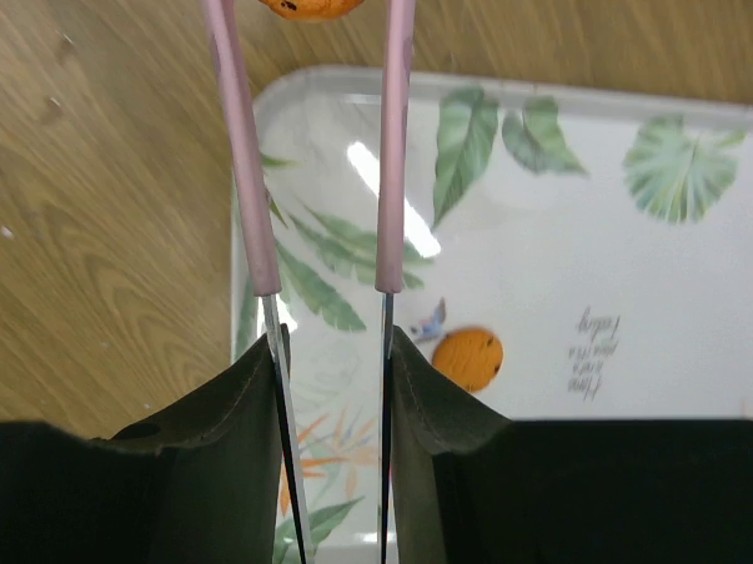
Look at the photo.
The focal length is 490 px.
For 'the gripper does not have the cookie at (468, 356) on its ___ side' to be accurate in the camera view, which word goes in the blank, left or right? Left
Would the part of the tray at (580, 226) survive a crop that discards the left half of the image? Yes
